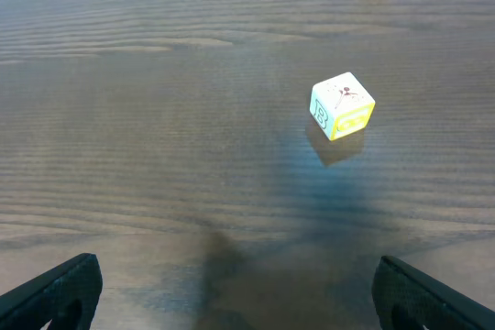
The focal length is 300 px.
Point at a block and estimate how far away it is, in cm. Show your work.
Pixel: (343, 102)
Edge pixels: (313, 117), (368, 94)
Size in pixels = √((368 − 313)² + (117 − 94)²) = 60 px
True size ≈ 4.0 cm
Depth = focal length × true size ÷ size in pixels = 300 × 4.0 ÷ 60 = 20.0 cm
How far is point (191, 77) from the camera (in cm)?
26.6
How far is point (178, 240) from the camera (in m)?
0.194
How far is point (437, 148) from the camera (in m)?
0.203
